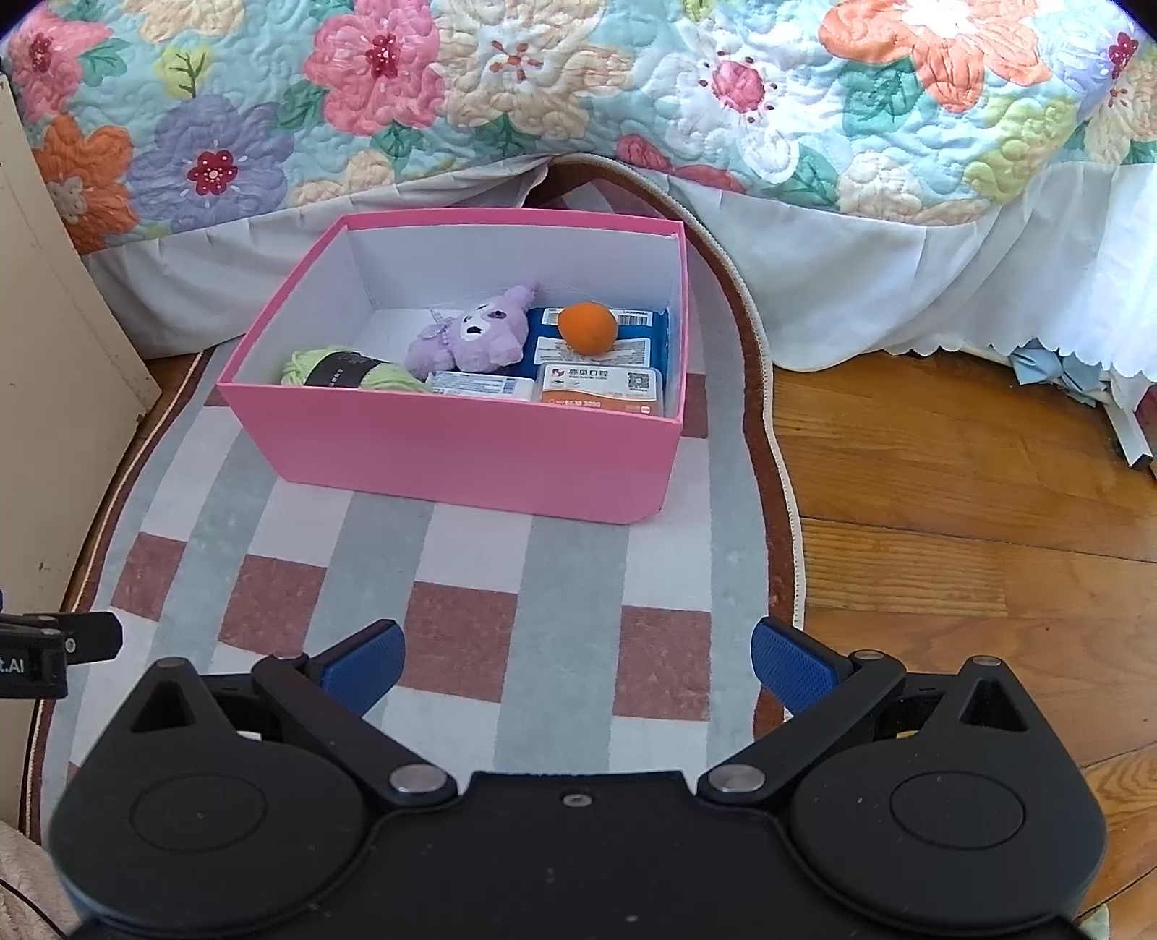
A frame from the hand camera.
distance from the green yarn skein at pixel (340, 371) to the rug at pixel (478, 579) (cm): 16.4
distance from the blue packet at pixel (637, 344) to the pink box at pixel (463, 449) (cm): 17.6
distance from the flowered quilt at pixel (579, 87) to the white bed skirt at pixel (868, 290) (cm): 27.0
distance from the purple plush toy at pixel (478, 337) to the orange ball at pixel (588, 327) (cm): 8.1
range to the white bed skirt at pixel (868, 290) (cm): 36.2
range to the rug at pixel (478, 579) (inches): 13.0
